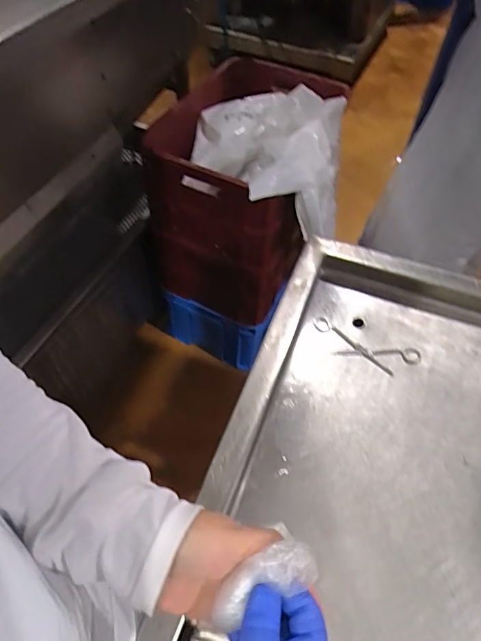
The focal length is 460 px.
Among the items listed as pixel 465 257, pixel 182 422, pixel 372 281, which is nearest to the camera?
pixel 372 281

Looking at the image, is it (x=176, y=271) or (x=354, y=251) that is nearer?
(x=354, y=251)

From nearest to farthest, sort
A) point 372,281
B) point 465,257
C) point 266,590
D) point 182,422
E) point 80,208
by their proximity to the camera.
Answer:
1. point 266,590
2. point 372,281
3. point 465,257
4. point 80,208
5. point 182,422

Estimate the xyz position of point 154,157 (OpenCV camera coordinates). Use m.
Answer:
(-0.199, -0.378, 1.074)

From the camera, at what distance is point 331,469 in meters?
0.593

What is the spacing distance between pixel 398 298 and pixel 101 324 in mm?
888

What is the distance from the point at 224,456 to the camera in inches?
20.90

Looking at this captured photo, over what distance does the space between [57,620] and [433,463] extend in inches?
18.74

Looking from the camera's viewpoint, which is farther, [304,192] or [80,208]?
[80,208]

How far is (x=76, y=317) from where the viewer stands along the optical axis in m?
1.071

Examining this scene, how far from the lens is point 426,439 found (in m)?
0.617

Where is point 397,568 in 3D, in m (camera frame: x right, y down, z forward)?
(0.180, 0.284, 0.530)

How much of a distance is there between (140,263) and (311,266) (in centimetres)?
71.4

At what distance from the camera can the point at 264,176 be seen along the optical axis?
96.4 centimetres

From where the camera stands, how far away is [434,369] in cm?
67.9

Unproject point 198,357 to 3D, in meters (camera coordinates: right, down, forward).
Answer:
(-0.141, 0.125, 1.557)

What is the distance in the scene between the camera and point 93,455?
329 mm

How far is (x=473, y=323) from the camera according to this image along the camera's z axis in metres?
0.719

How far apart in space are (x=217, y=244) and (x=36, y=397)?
839mm

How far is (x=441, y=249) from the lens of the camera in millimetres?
1107

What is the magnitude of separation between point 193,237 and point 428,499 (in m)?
0.814

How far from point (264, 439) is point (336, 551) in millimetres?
151

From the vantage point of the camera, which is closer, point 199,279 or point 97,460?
point 97,460
